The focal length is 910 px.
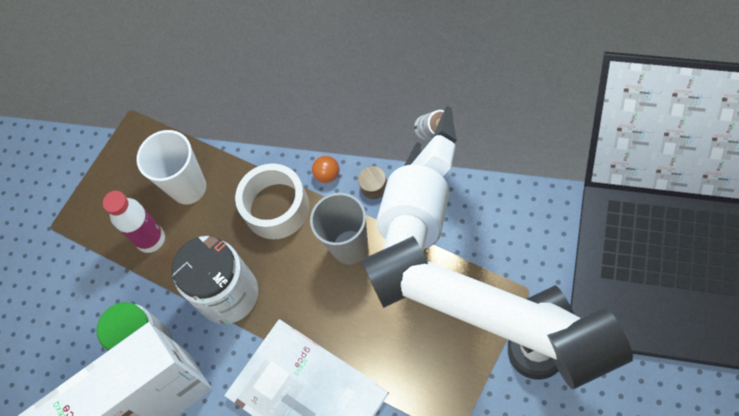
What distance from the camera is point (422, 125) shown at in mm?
1163

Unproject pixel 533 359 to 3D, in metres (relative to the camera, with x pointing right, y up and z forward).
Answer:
(0.203, -0.188, 1.129)

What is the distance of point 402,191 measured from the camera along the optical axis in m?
1.021

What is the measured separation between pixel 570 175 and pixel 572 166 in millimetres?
24

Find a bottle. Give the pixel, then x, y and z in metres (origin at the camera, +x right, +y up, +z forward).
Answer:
(134, 222), at (-0.314, -0.019, 1.216)

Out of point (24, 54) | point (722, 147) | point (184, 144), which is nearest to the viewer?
point (722, 147)

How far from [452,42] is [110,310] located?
1.377m

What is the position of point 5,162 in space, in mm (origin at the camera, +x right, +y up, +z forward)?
(-558, 70, 1396)

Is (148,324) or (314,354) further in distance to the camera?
(314,354)

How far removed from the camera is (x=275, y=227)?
124.6cm

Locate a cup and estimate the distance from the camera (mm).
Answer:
(341, 226), 1254 mm

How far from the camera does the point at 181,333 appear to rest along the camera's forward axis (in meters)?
1.249

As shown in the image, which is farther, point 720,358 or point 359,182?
point 359,182

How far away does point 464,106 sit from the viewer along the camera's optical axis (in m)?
2.230

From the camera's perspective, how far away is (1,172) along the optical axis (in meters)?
1.390

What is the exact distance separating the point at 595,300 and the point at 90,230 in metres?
0.721

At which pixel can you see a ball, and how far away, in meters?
(325,169), 1.276 meters

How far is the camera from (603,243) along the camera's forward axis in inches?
47.50

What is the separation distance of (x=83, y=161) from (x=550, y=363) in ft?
2.460

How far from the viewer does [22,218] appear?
1354mm
